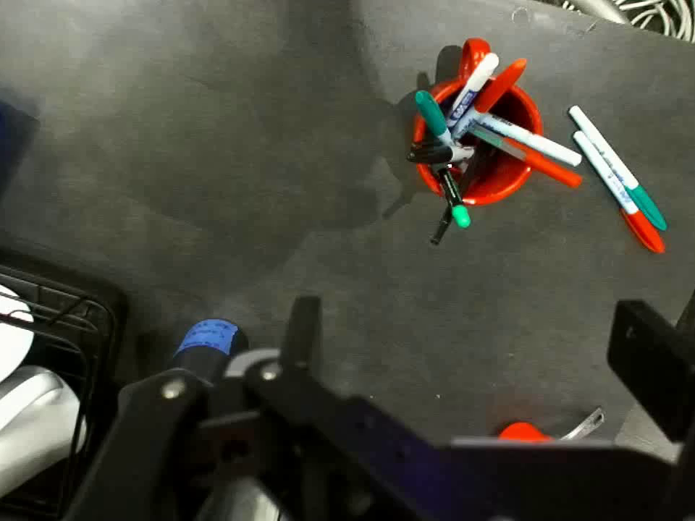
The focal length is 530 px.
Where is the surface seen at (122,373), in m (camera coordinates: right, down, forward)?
(-0.230, 0.117, 0.557)

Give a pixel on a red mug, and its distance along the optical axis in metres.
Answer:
[483,197], 0.389 metres

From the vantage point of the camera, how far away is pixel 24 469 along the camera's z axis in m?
0.43

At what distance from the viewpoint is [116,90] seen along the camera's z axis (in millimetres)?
445

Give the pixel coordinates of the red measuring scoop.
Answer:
[522,433]

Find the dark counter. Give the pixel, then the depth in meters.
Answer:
(211, 239), 0.496 meters

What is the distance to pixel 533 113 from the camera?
36.5 cm

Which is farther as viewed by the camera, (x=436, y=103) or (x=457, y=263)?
(x=457, y=263)

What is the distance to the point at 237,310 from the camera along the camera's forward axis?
0.52 metres

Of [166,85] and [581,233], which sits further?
[581,233]

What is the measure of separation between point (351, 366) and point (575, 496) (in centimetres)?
47.0

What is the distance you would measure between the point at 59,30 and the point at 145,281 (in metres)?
0.22

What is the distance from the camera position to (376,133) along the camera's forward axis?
0.46m

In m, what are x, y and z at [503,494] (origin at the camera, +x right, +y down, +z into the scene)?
(0.022, 0.033, 0.073)

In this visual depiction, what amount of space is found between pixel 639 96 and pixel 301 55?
0.932 ft

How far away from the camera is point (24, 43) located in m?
0.43

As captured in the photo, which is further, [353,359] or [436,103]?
[353,359]

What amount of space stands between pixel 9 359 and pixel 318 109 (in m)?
0.33

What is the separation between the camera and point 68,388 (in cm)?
46.9

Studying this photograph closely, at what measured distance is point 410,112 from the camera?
0.45 meters
